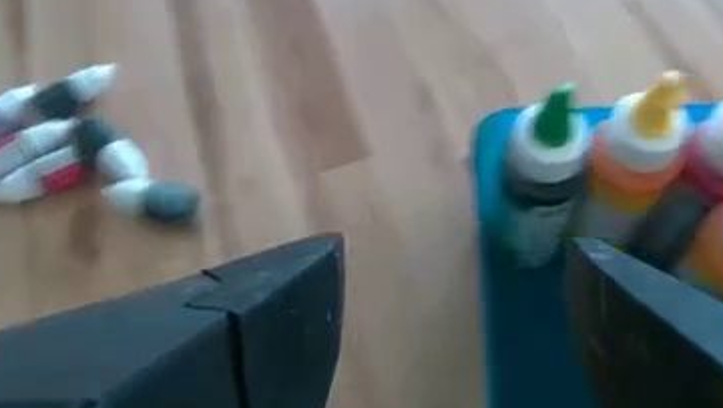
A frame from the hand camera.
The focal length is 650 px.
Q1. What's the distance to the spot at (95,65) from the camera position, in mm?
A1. ~403 millimetres.

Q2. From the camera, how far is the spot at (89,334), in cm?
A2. ~6 centimetres.

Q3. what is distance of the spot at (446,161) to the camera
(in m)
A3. ~0.35 metres.

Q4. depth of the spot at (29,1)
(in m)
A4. ~0.43 metres.

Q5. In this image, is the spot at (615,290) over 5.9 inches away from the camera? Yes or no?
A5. No.

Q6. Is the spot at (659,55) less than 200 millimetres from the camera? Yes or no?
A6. No.

